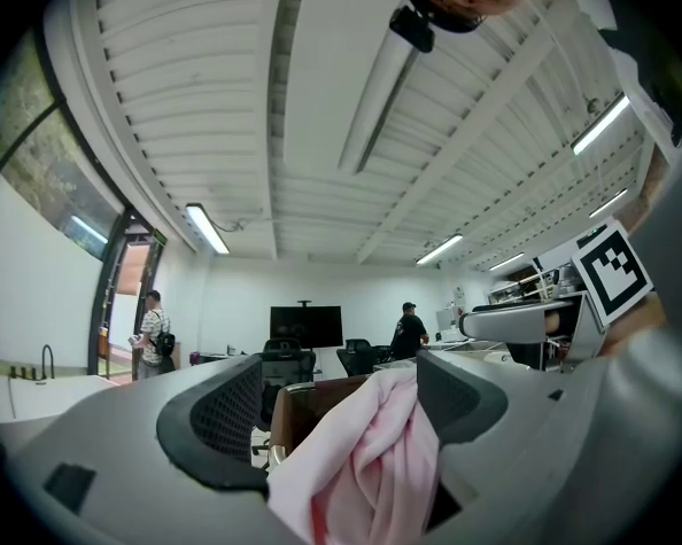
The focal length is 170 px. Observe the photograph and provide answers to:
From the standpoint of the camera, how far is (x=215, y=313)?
283.5cm

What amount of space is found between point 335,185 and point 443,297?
13.770 ft

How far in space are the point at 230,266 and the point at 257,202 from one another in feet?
5.718

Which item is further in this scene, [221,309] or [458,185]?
[221,309]

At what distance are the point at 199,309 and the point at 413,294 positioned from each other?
4.727 m

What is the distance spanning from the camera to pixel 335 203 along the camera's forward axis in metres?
2.354

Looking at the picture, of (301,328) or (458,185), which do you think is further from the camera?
(301,328)

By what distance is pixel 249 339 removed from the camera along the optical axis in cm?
290.2

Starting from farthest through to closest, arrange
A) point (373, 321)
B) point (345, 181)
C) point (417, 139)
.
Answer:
point (373, 321) > point (345, 181) > point (417, 139)

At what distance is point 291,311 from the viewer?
290.5cm

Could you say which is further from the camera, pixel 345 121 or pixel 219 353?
pixel 219 353

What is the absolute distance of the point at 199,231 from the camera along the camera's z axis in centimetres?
257.3

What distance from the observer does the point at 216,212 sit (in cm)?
221.5

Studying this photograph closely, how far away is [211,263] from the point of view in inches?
121.71

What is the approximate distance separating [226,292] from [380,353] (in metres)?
2.975

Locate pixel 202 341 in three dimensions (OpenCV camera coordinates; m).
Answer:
(-2.576, 1.295, 2.610)

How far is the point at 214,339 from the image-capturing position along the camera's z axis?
8.844 ft

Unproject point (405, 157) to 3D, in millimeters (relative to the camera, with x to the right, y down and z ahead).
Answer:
(731, -1300, 1662)

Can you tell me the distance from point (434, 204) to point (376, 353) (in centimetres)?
234.1

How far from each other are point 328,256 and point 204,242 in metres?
2.644

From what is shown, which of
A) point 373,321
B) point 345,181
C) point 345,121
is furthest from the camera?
point 373,321

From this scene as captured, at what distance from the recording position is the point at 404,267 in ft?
14.308

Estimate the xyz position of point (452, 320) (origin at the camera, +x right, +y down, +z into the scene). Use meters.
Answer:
(2.573, 1.126, 3.494)
